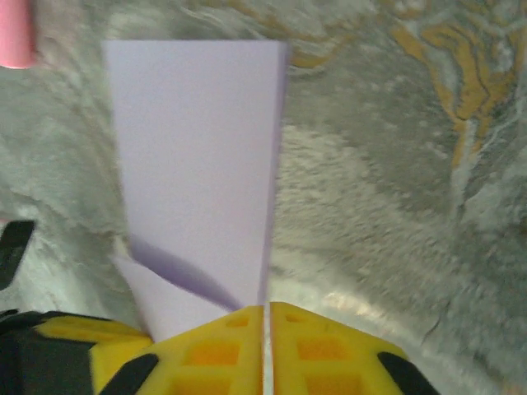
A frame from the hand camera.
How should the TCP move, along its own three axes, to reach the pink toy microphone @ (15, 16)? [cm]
Left: 15.3 centimetres, up: 8.9 centimetres, forward: 15.6 centimetres

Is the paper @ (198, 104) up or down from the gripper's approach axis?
Up

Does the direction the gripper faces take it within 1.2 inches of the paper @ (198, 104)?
No

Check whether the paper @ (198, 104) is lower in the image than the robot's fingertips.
No

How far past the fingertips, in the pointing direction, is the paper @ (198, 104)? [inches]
Approximately 2.3 inches

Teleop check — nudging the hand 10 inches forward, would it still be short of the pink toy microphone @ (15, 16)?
No

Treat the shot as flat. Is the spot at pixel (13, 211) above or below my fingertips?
Above

